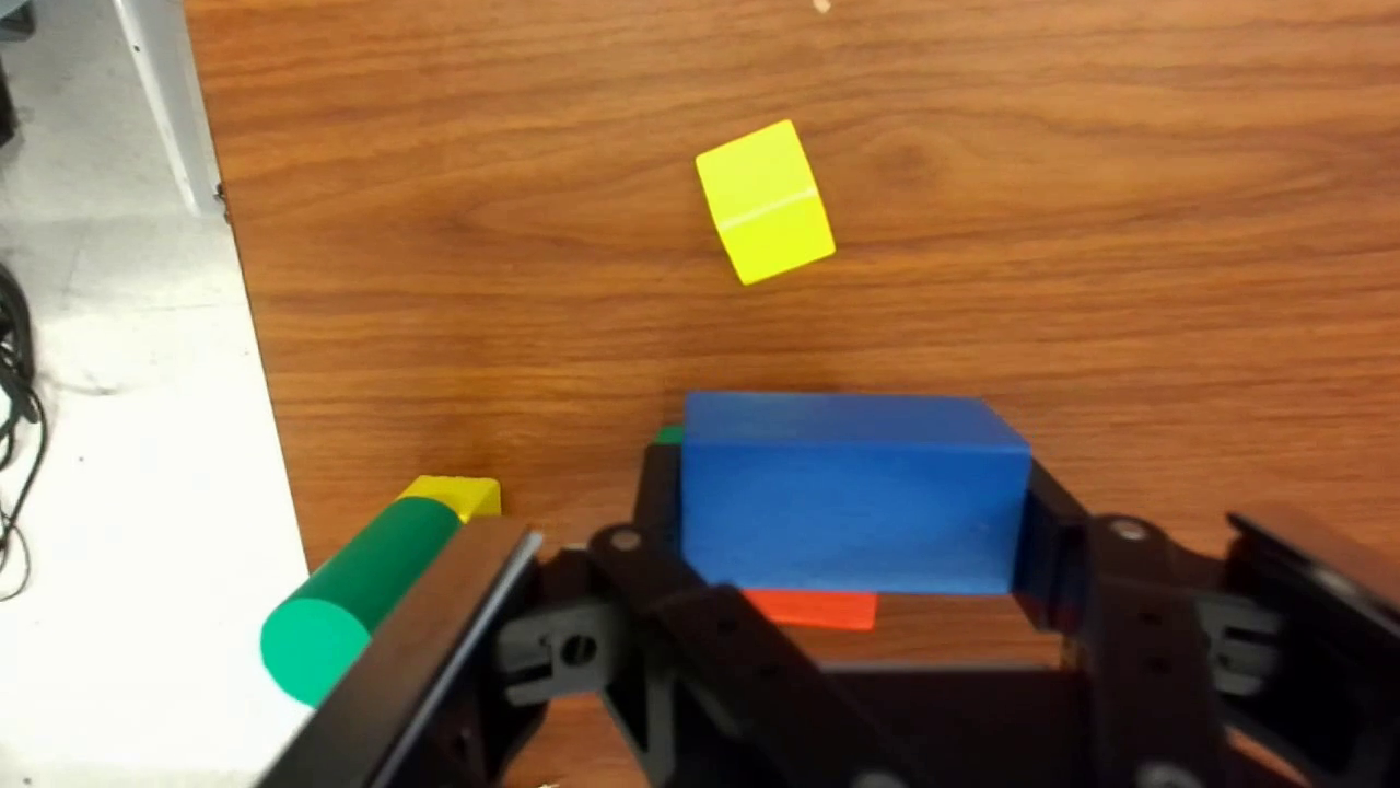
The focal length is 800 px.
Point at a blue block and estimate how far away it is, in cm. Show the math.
Location: (852, 513)
Edges: (681, 489), (1025, 498)
Apparent size = sqrt((1025 - 681)^2 + (498 - 489)^2) = 344 px
Actual size: about 6.2 cm
Distance from the camera = focal length * actual size / apparent size = 800 * 6.2 / 344 = 14.4 cm
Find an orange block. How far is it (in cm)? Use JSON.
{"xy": [816, 610], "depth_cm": 22.4}
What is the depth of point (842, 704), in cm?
7.8
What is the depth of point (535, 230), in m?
0.249
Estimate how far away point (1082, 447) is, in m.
0.252
